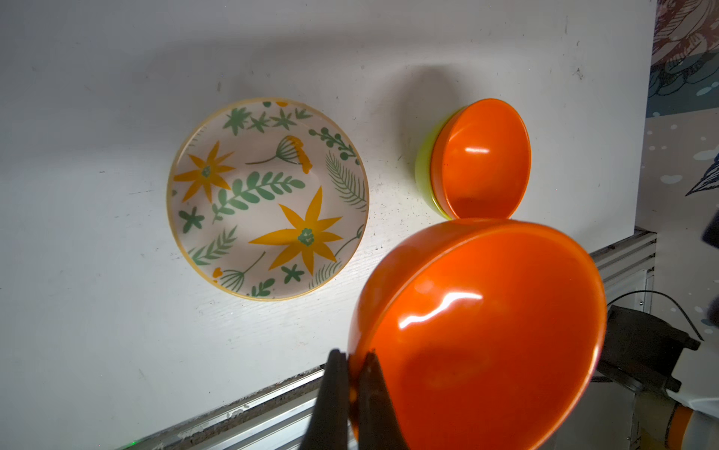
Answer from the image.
The point at (469,203): more than 0.1 m from the lens or not? Write 1 for yes and 0 for no.
1
What's the camera depth reading for the point at (651,291)? Roughly is fine.
around 0.53 m
What is the Euclidean distance between the point at (469,203) and the point at (343,368)? Roughly is fine.
around 0.24 m
